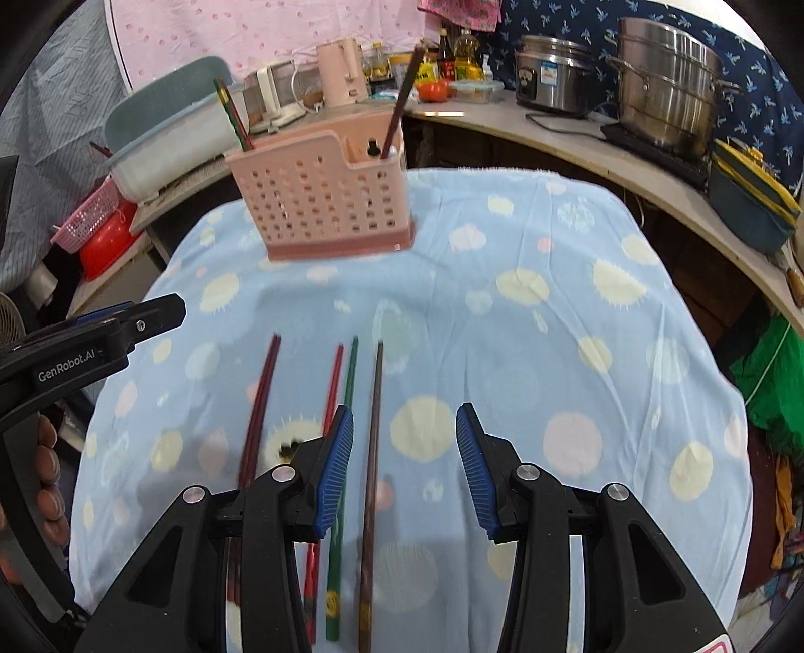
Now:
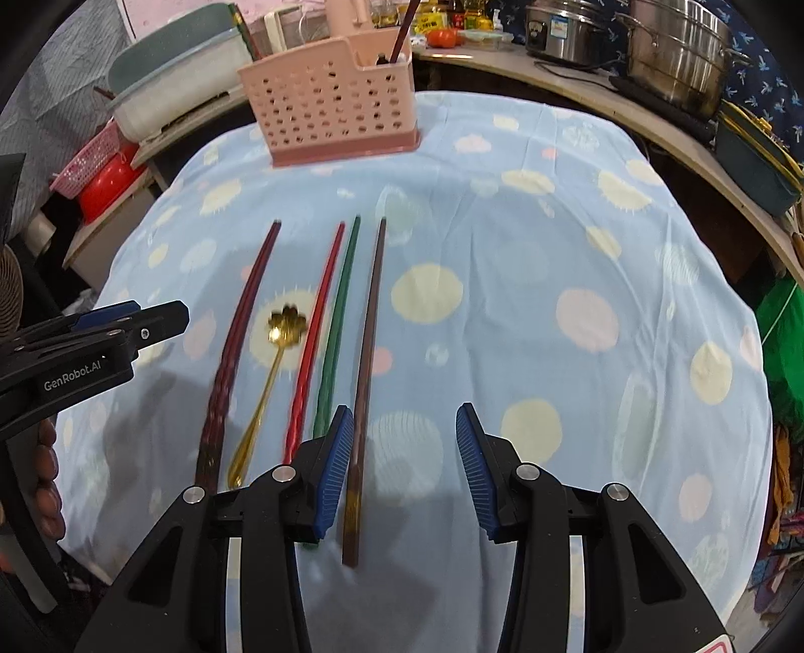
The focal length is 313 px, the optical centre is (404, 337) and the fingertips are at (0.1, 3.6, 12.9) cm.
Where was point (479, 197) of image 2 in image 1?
[474, 314]
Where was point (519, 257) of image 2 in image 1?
[511, 384]
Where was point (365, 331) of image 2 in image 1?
[368, 460]
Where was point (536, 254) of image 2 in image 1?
[528, 379]
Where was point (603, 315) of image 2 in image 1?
[588, 438]
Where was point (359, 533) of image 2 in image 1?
[371, 634]
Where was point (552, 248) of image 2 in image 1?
[544, 370]
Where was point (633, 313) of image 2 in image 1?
[618, 429]
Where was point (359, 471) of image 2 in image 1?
[369, 586]
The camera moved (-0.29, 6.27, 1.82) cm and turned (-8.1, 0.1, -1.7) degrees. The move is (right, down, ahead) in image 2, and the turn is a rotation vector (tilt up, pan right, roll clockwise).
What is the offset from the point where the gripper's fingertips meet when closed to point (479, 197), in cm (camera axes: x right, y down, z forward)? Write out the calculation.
Same point in image 1: (474, 314)
Lens distortion: too large to triangulate
Depth ≈ 23.9 cm
Right of the camera ≈ 6.3 cm
Down from the camera ≈ -11.9 cm
From the fingertips = (right, down, depth) − fingertips = (6.3, -11.9, 23.9) − (0.1, 3.6, 12.9) = (6.2, -15.5, 11.0) cm
Is that point where the fingertips would close? no
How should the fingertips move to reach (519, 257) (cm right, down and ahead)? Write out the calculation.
Same point in image 1: (511, 384)
Lens distortion: too large to triangulate
Depth ≈ 20.7 cm
Right of the camera ≈ 8.2 cm
Down from the camera ≈ -5.7 cm
From the fingertips = (right, down, depth) − fingertips = (8.2, -5.7, 20.7) − (0.1, 3.6, 12.9) = (8.1, -9.3, 7.8) cm
Is that point where the fingertips would close? no
